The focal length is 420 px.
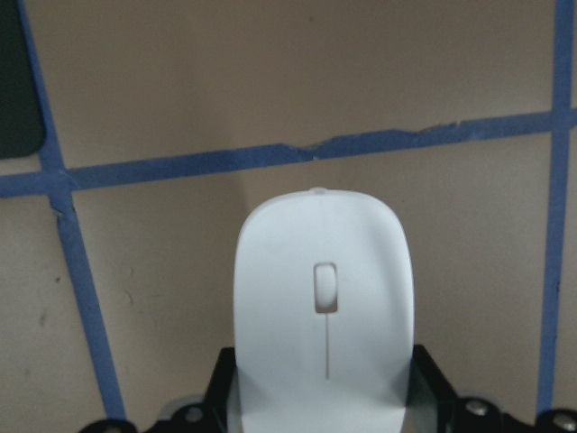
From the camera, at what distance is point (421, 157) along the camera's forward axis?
0.666ft

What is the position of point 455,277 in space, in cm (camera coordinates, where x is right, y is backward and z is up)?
(8.7, -22.1, -3.2)

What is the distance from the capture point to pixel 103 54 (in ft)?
0.582

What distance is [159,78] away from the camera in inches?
7.16

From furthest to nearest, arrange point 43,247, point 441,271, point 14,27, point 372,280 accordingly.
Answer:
point 441,271, point 43,247, point 14,27, point 372,280

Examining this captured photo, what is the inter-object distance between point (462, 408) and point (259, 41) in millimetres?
157

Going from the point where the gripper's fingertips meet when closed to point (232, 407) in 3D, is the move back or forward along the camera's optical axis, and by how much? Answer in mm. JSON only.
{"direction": "back", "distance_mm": 29}

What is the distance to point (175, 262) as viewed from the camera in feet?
0.667

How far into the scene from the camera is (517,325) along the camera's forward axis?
0.232 metres

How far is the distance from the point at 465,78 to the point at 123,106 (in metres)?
0.156

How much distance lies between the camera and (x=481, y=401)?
0.109 meters

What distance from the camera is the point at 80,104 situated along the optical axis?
18.1cm

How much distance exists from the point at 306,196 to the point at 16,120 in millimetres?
135

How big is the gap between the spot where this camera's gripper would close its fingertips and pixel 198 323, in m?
0.078

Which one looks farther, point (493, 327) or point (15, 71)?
point (493, 327)

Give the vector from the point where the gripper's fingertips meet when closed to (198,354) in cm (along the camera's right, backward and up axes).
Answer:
(-5.9, -5.7, -1.3)

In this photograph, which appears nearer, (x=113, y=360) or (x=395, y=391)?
(x=395, y=391)

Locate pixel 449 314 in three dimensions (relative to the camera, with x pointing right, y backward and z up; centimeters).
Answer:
(8.6, -22.6, -5.3)

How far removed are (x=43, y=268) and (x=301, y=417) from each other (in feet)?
0.453

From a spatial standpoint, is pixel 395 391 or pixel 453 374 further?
pixel 453 374

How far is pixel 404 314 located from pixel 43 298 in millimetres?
168

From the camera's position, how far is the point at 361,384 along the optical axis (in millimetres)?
146

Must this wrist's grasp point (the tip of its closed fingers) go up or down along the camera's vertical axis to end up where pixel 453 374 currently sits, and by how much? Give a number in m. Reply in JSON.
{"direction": "down", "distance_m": 0.032}

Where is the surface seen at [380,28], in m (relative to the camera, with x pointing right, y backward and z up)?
(0.040, -0.186, 0.084)

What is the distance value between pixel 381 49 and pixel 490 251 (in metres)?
0.117

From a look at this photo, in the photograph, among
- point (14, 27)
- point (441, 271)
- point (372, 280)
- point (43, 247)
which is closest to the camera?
point (372, 280)

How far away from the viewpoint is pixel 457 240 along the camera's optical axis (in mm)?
216
